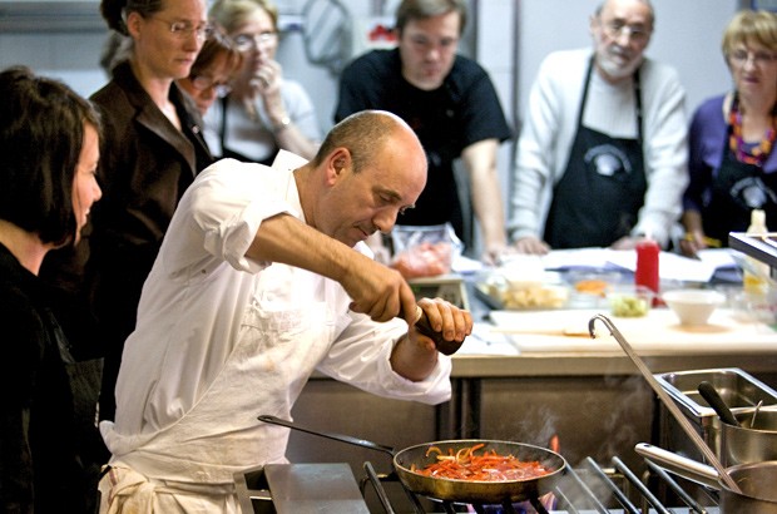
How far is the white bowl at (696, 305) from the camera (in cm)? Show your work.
Endpoints: (662, 298), (724, 298)
Physical size ≈ 19.6 cm
Size in the image = 724 − 662 = 62 px
Focal length ≈ 1220 px
Depth = focal length × physical size ÷ size in the image = 1220 × 19.6 ÷ 62 = 385.7 cm
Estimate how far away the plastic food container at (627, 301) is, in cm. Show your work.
Endpoints: (606, 298), (653, 298)
Physical size ≈ 15.4 cm
Size in the image = 653 − 606 = 47 px
Depth = focal length × physical size ÷ size in the image = 1220 × 15.4 ÷ 47 = 399.7 cm
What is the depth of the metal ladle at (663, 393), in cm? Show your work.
Endpoints: (588, 323), (741, 492)
Physical size ≈ 36.4 cm
Size in the image = √((741 − 588)² + (492 − 323)²) = 228 px
Depth = focal length × physical size ÷ size in the image = 1220 × 36.4 ÷ 228 = 194.8 cm
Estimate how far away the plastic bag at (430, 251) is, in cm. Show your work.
Endpoints: (393, 249), (462, 249)
Physical size ≈ 23.4 cm
Size in the image = 462 − 393 = 69 px
Depth = focal length × physical size ÷ size in the image = 1220 × 23.4 ÷ 69 = 413.7 cm
